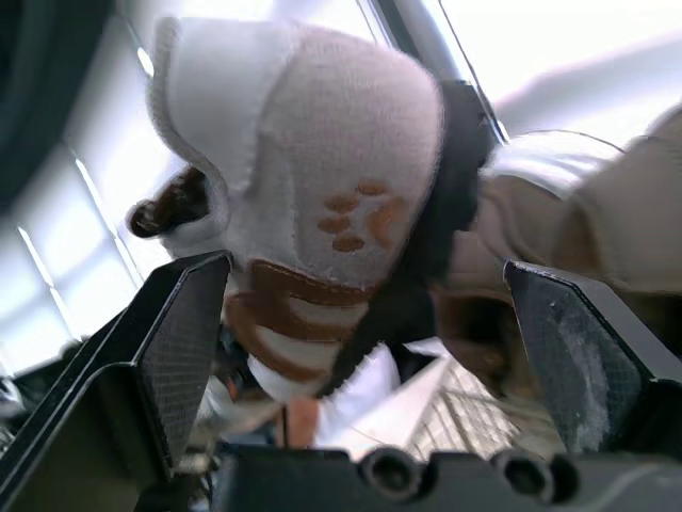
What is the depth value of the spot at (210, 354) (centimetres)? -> 9.2 cm
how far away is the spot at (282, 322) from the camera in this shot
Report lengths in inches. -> 4.7 in
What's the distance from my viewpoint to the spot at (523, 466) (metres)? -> 0.048 m
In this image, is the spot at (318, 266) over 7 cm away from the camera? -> Yes
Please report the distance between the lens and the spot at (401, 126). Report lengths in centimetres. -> 8.8 cm
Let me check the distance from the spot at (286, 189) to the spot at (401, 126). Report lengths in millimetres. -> 28 mm
